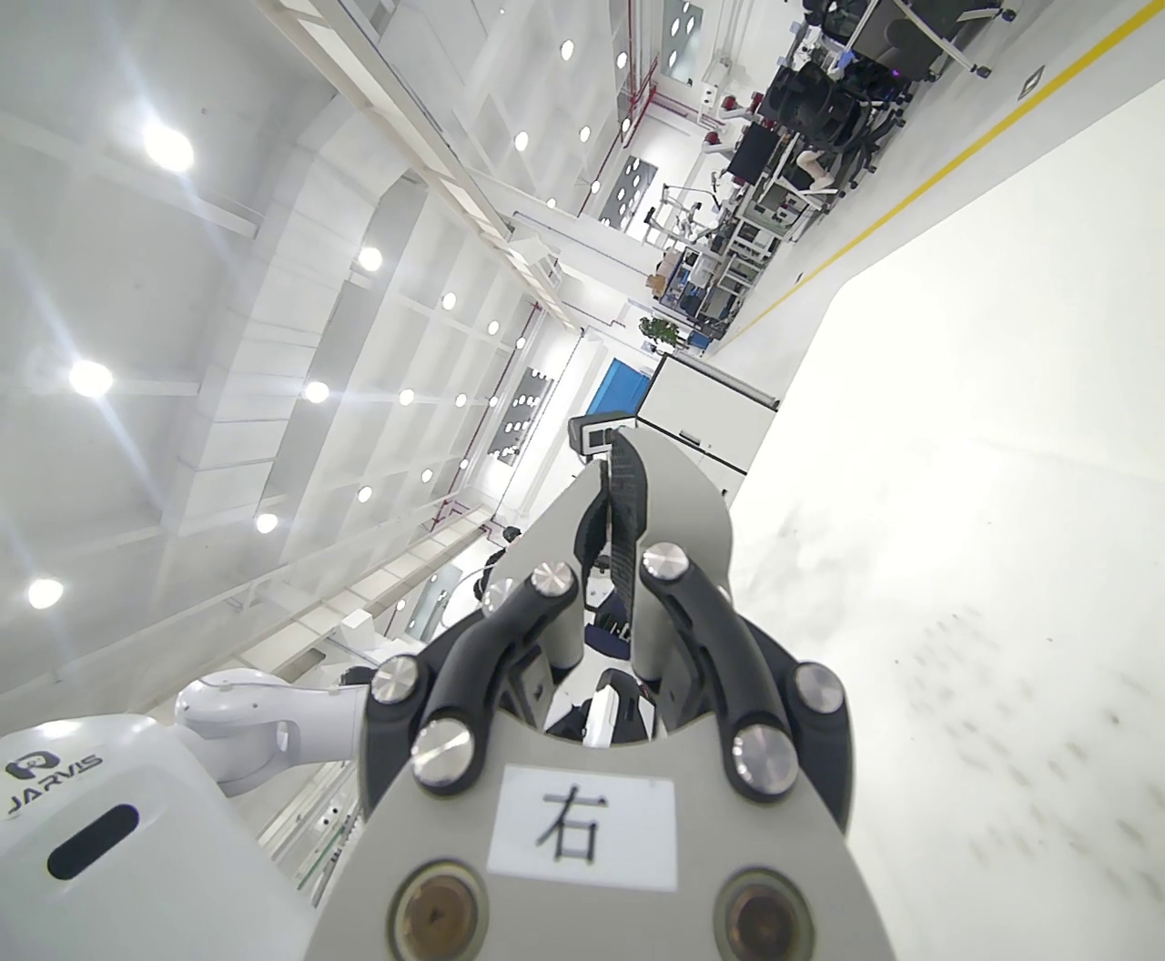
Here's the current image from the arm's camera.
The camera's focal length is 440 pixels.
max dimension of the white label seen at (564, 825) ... 0.9 inches.
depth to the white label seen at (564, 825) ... 2.1 inches.
